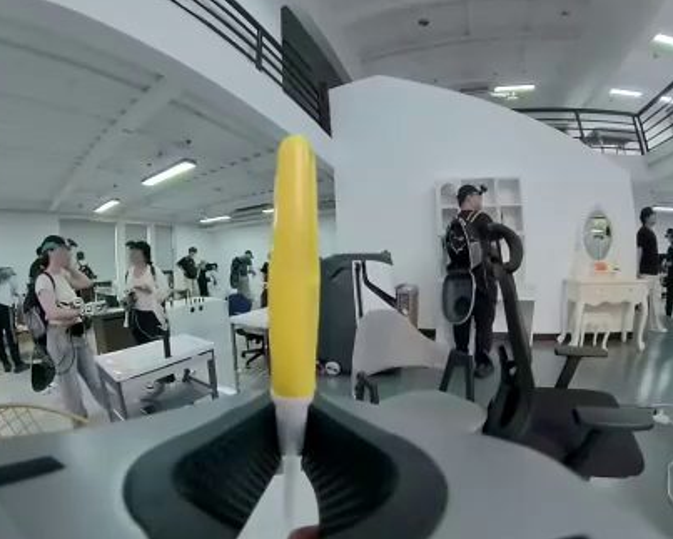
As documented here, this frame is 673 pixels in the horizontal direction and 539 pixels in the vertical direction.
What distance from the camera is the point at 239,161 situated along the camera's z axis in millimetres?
3356

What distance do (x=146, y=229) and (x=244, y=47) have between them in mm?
5623

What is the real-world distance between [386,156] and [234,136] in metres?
1.88

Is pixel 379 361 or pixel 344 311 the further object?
pixel 344 311

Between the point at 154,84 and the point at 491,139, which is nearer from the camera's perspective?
the point at 154,84

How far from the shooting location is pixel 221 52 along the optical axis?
1.51m

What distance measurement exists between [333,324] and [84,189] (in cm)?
498.0

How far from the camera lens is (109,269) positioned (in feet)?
15.90

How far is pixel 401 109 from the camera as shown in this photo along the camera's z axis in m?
2.92

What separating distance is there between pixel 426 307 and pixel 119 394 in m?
2.94

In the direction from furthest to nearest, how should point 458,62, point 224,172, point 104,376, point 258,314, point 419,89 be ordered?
point 458,62, point 224,172, point 419,89, point 258,314, point 104,376

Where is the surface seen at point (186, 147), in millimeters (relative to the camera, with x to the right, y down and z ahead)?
(-1883, -1589, 2693)

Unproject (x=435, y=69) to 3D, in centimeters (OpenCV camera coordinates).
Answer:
(261.9, -496.5, 527.9)

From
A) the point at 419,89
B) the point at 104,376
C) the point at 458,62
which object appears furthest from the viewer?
the point at 458,62

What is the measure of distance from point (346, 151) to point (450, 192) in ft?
4.74

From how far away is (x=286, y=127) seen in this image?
2333 millimetres

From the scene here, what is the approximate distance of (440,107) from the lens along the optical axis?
2.77 metres

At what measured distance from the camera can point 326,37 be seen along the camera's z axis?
139.58 inches

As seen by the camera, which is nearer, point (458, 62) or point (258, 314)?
point (258, 314)

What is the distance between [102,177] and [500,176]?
5.56m

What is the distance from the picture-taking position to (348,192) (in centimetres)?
325.8

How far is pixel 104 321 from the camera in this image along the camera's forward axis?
7.346 feet

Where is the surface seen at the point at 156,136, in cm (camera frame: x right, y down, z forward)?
(-202.6, -156.9, 225.3)
